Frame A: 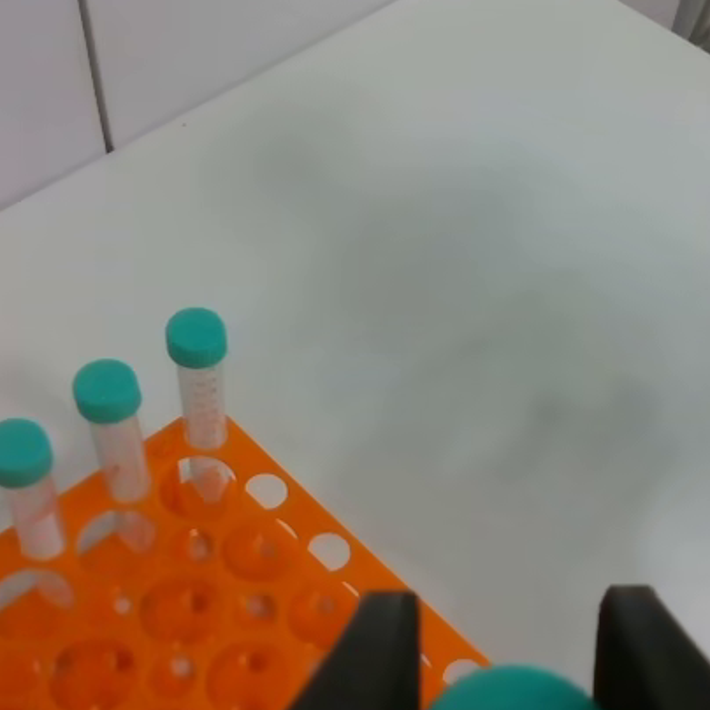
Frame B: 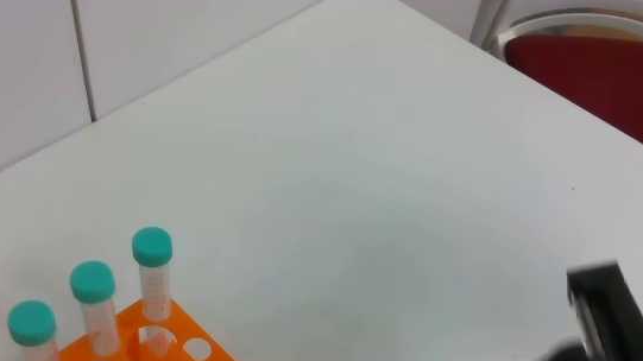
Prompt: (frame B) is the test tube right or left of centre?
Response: left

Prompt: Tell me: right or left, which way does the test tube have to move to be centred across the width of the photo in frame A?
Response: right

